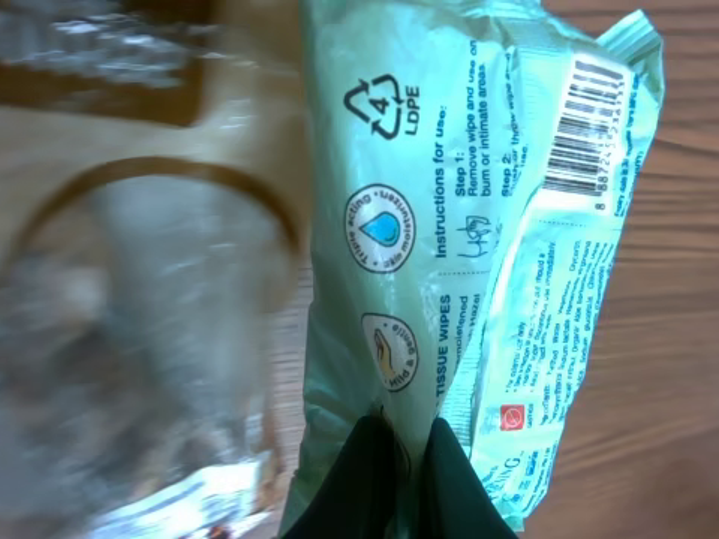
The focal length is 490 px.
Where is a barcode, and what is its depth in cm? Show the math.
Position in the image: (581, 157)
Edge pixels: (573, 194), (605, 66)
Size in pixels = sqrt((605 - 573)^2 + (194 - 66)^2) = 132 px
Real size: about 2.2 cm
Distance from the camera = focal length * real size / size in pixels = 490 * 2.2 / 132 = 8.2 cm
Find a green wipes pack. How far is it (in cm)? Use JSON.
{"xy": [486, 111], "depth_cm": 7.4}
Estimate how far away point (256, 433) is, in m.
0.16
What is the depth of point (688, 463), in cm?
30.9
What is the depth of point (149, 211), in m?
0.12
